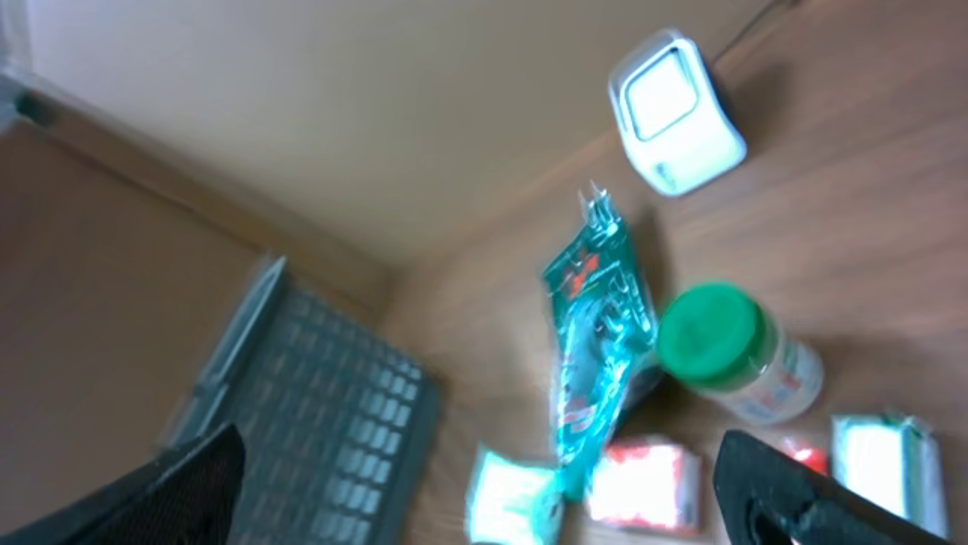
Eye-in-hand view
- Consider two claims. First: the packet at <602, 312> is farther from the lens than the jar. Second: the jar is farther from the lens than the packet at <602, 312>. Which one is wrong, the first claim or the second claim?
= the second claim
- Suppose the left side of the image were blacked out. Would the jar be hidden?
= no
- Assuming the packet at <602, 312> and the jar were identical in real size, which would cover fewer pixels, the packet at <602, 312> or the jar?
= the packet
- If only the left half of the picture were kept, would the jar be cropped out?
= yes
